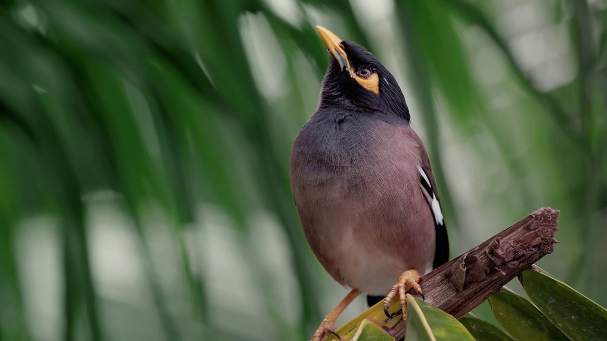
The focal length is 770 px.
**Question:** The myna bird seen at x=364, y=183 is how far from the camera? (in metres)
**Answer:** around 0.393 m

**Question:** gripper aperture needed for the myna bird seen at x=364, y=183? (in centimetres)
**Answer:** around 7.3 cm

